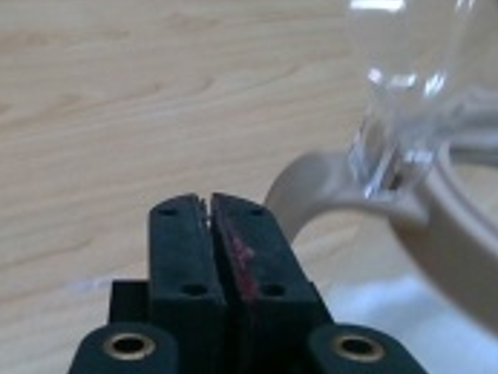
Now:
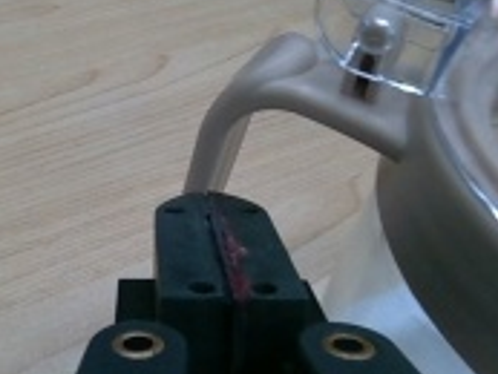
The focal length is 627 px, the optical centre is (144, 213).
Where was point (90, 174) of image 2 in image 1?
[158, 154]
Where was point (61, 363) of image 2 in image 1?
[144, 268]
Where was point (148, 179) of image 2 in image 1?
[199, 162]
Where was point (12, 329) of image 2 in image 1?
[110, 244]
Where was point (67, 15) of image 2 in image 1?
[136, 40]
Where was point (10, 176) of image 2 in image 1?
[102, 150]
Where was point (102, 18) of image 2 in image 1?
[163, 45]
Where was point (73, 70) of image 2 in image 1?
[143, 81]
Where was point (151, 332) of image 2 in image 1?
on the gripper
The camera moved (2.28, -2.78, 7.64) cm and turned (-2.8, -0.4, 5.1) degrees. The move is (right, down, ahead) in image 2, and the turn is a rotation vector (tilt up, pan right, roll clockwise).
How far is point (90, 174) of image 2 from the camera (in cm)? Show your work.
Same point in image 1: (158, 154)
Lens distortion: small
Without the rotation = (158, 154) rotated by (2.8, 0.4, -5.1) degrees = (156, 122)
Shift in x = 156 - 90 = 66 px
Pixels from centre = 156 - 144 = 12 px
Depth = (focal length * move right - pixels from centre * move ahead) / shift = (627 * 2.28 - 12 * 7.64) / 66 = (1429.56 - 91.68) / 66 = 1337.88 / 66 = 20.3 cm
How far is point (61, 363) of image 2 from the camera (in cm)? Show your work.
Same point in image 1: (144, 268)
Lens distortion: small
Without the rotation = (144, 268) rotated by (2.8, 0.4, -5.1) degrees = (152, 237)
Shift in y = 237 - 363 = -126 px
Pixels from centre = 237 - 213 = 24 px
Depth = (focal length * move down - pixels from centre * move ahead) / shift = (627 * (-2.78) - 24 * 7.64) / (-126) = (-1743.06 - 183.36) / (-126) = -1926.42 / (-126) = 15.3 cm
